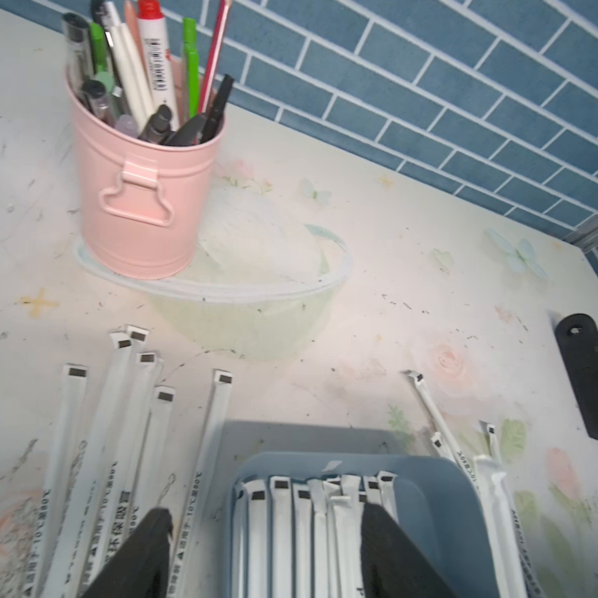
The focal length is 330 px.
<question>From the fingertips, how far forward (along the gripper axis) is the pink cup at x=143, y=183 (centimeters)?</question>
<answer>14.5</answer>
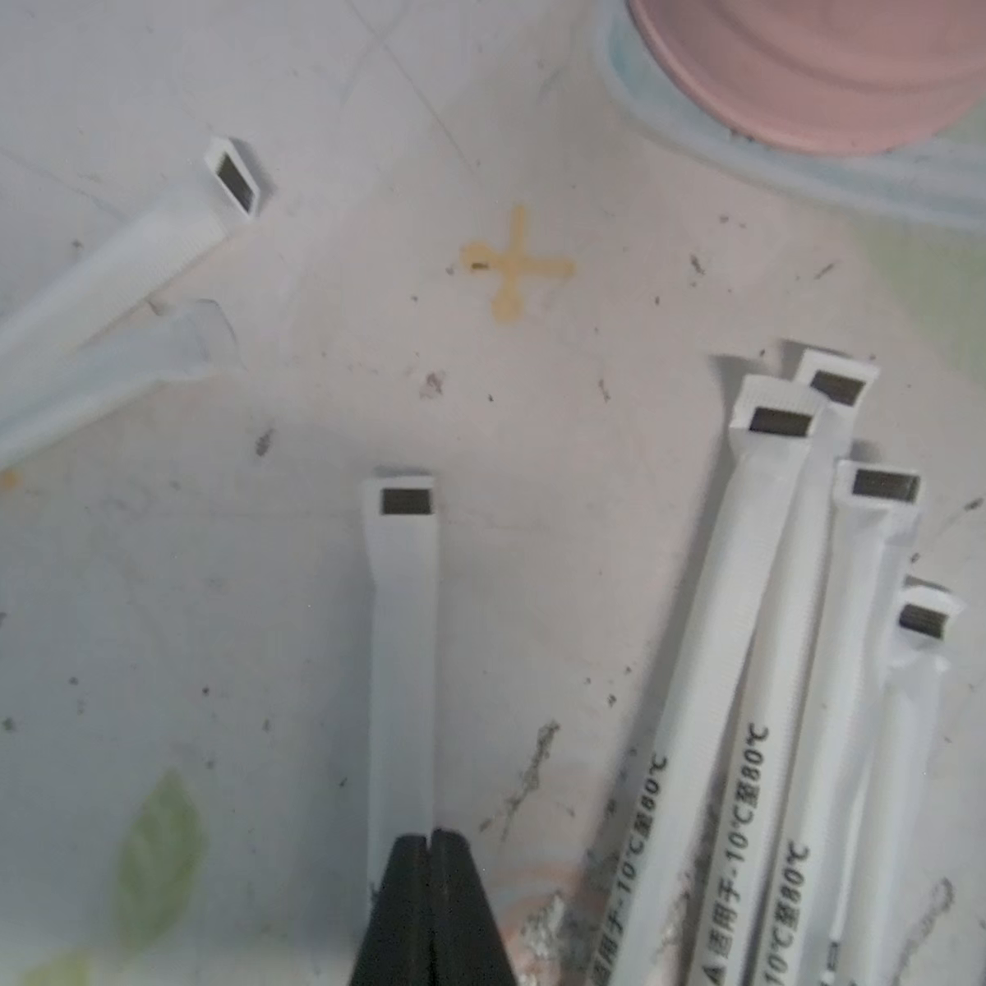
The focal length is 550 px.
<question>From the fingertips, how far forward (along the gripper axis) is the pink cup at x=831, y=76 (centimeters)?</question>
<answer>6.2</answer>
